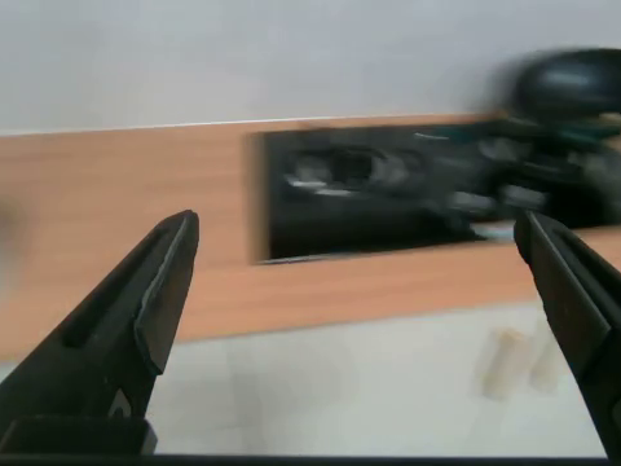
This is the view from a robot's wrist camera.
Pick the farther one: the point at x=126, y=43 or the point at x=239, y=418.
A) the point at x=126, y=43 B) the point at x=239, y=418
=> A
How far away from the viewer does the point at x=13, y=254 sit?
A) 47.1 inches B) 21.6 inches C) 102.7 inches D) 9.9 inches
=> B
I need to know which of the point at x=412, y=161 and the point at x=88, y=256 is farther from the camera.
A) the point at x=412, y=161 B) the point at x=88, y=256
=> A
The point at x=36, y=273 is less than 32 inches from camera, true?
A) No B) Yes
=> B
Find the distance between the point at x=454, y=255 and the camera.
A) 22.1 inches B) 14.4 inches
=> A
